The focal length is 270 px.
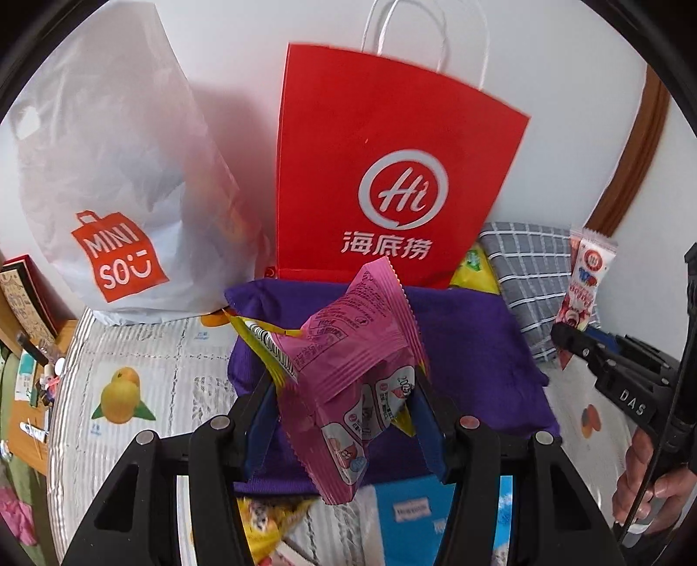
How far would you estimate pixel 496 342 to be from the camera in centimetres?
31.0

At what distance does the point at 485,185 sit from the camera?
0.732 feet

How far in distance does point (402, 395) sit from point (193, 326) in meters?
0.256

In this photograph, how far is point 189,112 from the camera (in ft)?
0.474

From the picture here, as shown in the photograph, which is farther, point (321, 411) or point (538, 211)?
point (538, 211)

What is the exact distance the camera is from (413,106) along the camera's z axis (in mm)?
161

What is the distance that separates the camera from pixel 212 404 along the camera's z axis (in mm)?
217

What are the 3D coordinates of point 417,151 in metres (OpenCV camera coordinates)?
(0.062, -0.126, 0.193)

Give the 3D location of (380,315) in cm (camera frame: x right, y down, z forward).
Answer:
(1.6, 0.6, 11.5)

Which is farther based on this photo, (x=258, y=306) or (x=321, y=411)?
(x=258, y=306)

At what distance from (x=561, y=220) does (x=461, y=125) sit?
0.436m

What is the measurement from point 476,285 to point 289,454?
315 millimetres

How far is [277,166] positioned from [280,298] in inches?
5.53

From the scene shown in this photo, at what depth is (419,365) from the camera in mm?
109

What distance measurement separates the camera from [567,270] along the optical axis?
40.1 cm

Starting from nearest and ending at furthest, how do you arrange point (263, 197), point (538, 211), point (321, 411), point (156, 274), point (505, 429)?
point (321, 411)
point (156, 274)
point (505, 429)
point (263, 197)
point (538, 211)

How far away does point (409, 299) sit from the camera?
1.033ft

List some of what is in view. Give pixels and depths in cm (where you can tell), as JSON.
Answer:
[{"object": "blue pack", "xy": [414, 513], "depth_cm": 13.5}, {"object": "yellow packet", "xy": [265, 343], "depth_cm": 10.5}, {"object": "fruit-print bedspread", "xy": [144, 383], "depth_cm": 21.1}, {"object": "purple cloth", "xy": [479, 348], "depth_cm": 30.9}, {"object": "white Miniso plastic bag", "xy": [113, 173]}, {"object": "red paper bag", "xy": [392, 165], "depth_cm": 20.2}]
